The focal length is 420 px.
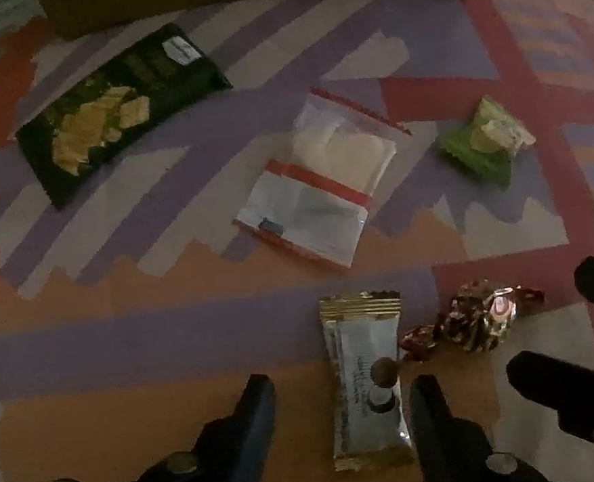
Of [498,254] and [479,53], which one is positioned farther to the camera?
[479,53]

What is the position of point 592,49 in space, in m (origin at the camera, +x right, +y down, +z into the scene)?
(0.185, -0.132, 0.199)

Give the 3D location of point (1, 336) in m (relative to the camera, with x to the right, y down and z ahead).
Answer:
(-0.116, 0.033, 0.128)

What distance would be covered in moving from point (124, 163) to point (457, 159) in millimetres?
133

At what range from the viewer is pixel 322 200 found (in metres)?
0.142

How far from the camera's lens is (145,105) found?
0.150 metres

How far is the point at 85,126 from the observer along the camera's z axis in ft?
0.484

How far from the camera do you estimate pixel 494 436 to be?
4.75 inches

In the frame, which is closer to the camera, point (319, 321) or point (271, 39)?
point (319, 321)

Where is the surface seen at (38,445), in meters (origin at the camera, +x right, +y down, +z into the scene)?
(-0.095, 0.069, 0.115)

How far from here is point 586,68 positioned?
0.191 m

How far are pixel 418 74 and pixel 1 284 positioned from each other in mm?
199

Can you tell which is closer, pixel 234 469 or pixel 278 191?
pixel 234 469

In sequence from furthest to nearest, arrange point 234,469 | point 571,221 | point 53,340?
point 571,221
point 53,340
point 234,469

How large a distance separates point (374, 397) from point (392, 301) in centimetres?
3.2

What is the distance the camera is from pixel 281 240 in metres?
0.143

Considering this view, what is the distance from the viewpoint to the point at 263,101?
0.542ft

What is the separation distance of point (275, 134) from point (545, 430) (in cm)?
15.3

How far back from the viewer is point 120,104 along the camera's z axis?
15.1 centimetres

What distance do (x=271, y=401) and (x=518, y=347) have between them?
9.0 centimetres

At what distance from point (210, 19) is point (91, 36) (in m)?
0.065

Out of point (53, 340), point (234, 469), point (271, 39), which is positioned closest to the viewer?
point (234, 469)

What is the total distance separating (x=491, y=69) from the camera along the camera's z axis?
0.180 metres
